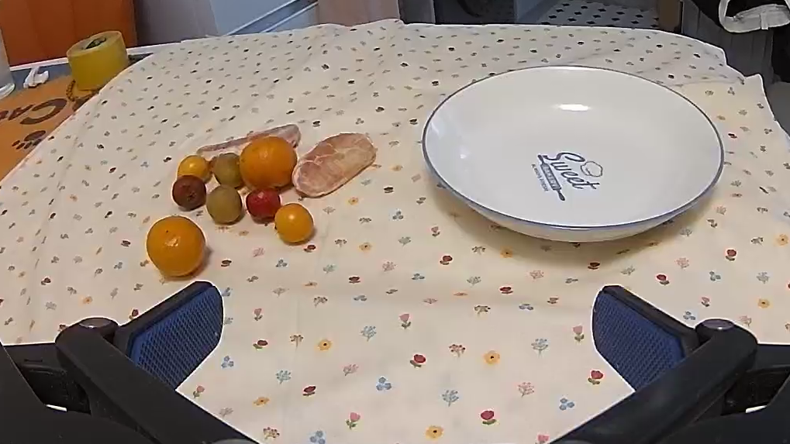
The width of the small orange fruit at column 265, row 160 is 0.042 metres.
The estimated depth of the small orange fruit at column 265, row 160 from the camera is 0.416 metres.
As the crow flies, the white plate at column 575, row 153 to the small orange fruit at column 265, row 160 is 0.231 metres.
